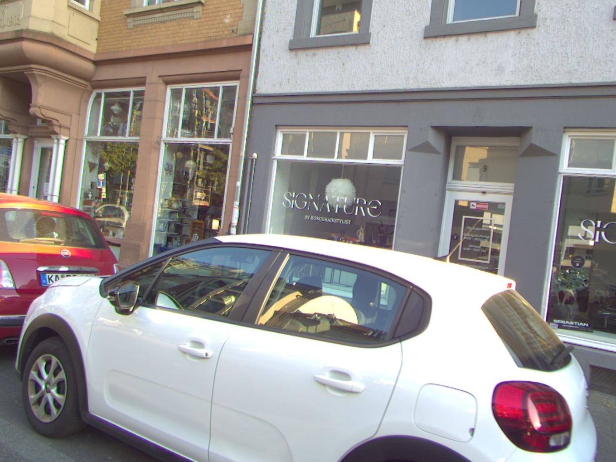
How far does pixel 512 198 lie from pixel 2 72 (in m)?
10.7

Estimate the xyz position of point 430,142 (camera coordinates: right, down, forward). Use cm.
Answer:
(173, -119, 616)

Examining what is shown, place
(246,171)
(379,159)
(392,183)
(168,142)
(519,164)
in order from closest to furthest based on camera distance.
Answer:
(519,164), (379,159), (246,171), (168,142), (392,183)

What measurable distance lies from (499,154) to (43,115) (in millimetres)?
9175

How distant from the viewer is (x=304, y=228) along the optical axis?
9.02 metres

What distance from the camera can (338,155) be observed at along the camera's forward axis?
7073mm

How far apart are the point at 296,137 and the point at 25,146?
7.40 m

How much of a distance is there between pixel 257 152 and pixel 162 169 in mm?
2583

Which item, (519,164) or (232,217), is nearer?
(519,164)

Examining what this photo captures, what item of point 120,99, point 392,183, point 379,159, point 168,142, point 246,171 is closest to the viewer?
point 379,159

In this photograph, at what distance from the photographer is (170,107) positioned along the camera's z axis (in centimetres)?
940

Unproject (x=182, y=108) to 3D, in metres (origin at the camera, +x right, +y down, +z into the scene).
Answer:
(-2.44, -2.32, 9.06)

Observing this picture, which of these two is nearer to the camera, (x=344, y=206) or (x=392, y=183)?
(x=344, y=206)

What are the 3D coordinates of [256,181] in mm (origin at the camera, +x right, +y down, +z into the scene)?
(-858, -819, 7763)

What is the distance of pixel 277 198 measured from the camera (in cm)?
794

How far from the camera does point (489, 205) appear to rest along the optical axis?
6.26 m

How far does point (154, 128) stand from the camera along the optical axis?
9252 mm

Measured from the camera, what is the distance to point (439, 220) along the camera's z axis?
6.41 meters

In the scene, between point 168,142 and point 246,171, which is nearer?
point 246,171

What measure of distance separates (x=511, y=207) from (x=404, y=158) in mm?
1652

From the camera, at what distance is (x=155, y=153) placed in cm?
927

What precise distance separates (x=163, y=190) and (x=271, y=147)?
3048 mm

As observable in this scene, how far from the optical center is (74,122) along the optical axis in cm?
1045
